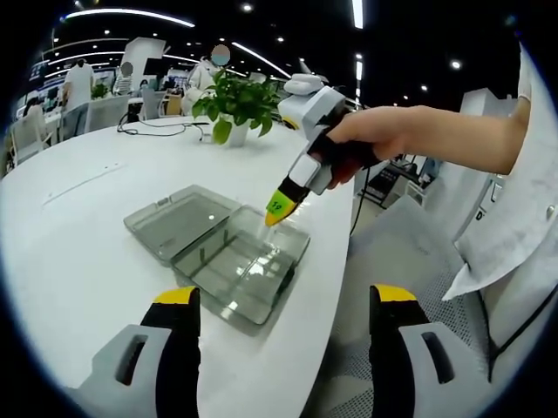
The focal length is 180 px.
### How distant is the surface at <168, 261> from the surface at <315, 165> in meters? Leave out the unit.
0.183

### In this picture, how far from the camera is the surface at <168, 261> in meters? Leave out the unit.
0.160

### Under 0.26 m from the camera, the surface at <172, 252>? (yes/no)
yes

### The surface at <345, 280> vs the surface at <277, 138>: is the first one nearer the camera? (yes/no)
yes

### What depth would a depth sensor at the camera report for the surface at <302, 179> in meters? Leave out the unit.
0.189

